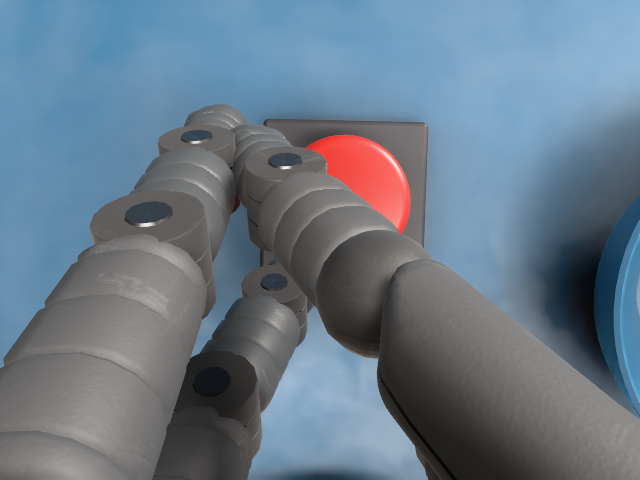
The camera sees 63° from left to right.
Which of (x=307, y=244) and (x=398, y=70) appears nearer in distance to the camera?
(x=307, y=244)

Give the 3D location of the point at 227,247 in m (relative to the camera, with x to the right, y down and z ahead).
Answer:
(-0.037, 0.003, 0.208)

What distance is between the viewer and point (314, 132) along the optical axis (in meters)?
0.20

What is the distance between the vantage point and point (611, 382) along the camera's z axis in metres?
0.20

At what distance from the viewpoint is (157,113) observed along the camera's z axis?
0.21 metres

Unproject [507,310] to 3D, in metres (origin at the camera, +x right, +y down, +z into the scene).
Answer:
(0.073, 0.028, 0.206)

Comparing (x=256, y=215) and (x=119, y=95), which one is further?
(x=119, y=95)

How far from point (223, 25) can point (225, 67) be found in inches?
0.64

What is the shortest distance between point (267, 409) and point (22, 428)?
0.17m

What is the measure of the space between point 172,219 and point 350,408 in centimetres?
15.0

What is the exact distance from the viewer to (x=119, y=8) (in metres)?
0.20

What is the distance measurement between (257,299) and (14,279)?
5.47 inches

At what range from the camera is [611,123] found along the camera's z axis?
202 mm

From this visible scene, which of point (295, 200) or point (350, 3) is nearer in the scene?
point (295, 200)

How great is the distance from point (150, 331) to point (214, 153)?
5.2 centimetres

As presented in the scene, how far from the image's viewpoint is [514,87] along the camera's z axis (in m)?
0.20

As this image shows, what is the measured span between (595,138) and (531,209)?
0.119ft

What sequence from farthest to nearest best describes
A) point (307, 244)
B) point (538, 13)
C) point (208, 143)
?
point (538, 13) → point (208, 143) → point (307, 244)

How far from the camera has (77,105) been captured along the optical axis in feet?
0.68

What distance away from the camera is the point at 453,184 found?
0.20 m

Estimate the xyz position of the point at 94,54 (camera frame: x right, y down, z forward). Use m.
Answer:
(-0.089, -0.073, 0.206)

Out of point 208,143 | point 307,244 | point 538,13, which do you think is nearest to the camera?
point 307,244

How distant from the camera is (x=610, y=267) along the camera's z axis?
16.5 centimetres
